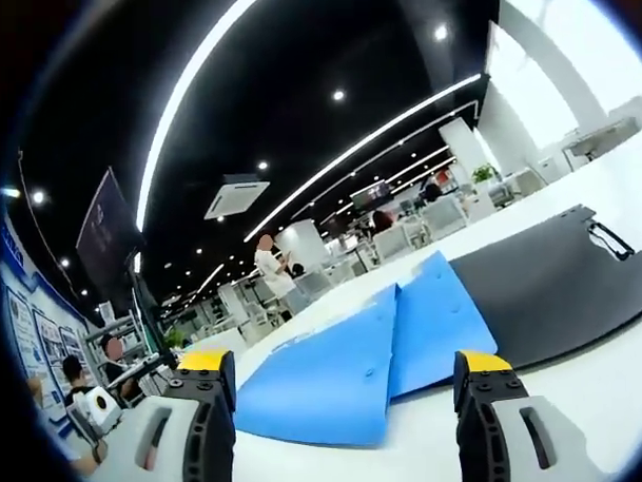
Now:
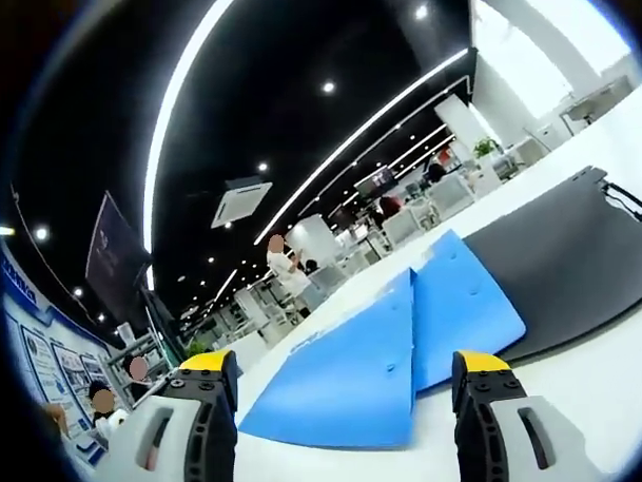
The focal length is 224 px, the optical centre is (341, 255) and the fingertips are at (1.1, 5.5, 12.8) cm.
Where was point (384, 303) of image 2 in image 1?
[368, 313]
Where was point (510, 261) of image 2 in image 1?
[491, 286]
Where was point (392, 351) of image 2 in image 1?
[372, 359]
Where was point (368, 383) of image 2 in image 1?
[346, 387]
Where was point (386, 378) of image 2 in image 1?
[364, 383]
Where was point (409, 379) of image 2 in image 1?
[386, 385]
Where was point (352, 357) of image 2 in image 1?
[333, 361]
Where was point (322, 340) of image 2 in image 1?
[303, 343]
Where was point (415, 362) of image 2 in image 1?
[392, 370]
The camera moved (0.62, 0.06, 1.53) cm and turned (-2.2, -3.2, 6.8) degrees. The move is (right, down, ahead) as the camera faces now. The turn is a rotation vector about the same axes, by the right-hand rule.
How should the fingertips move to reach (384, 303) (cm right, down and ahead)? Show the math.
Same point in image 1: (368, 313)
Lens distortion: small
Corrected for the turn = (368, 313) rotated by (2.2, 3.2, -6.8) degrees = (387, 300)
Parallax in x = 387 - 384 = 3 px, too small to triangulate
Depth ≈ 29.1 cm
Right of the camera ≈ 5.7 cm
Down from the camera ≈ 6.5 cm
From the fingertips = (right, down, depth) - fingertips = (5.7, 6.5, 29.1) - (1.1, 5.5, 12.8) = (4.6, 1.0, 16.3) cm
Between the fingers? no
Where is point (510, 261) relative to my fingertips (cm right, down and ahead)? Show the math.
Same point in image 1: (491, 286)
Lens distortion: too large to triangulate
Depth ≈ 18.8 cm
Right of the camera ≈ 18.0 cm
Down from the camera ≈ 0.6 cm
From the fingertips = (right, down, depth) - fingertips = (18.0, 0.6, 18.8) - (1.1, 5.5, 12.8) = (16.9, -4.9, 6.0) cm
Between the fingers? no
